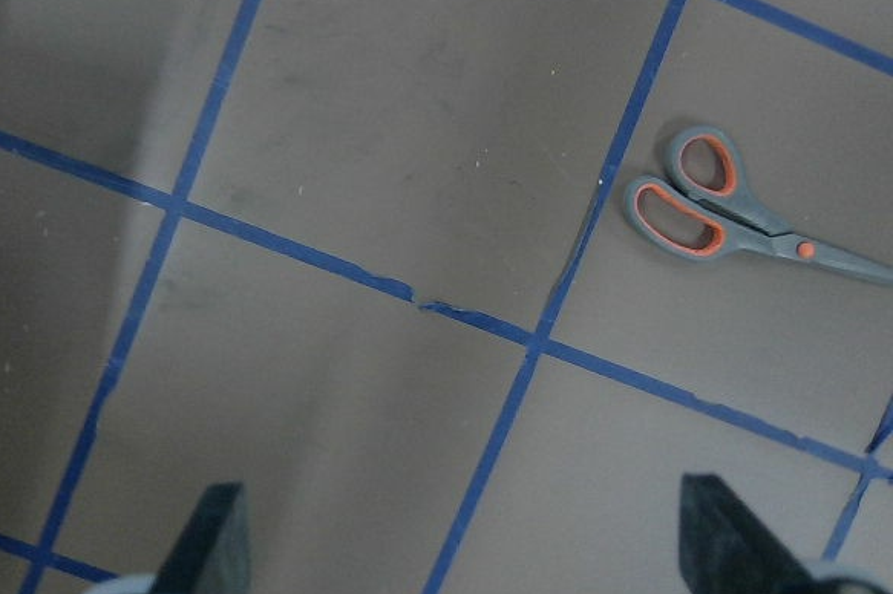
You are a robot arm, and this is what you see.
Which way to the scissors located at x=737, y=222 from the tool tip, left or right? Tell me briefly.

Right, as far as I can tell.

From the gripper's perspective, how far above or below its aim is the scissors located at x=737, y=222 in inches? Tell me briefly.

Just 1.5 inches up.

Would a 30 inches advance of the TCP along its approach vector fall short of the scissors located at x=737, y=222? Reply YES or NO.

NO.

